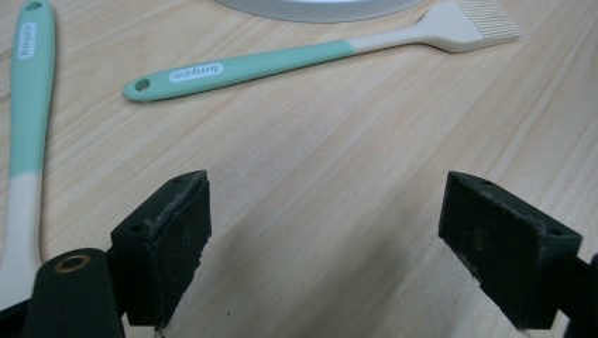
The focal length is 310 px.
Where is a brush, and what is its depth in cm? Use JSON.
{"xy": [310, 54], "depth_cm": 14.7}
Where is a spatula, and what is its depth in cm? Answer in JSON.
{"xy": [26, 106], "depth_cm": 12.9}
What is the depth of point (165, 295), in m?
0.067
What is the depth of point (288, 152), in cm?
13.1
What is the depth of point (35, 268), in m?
0.106
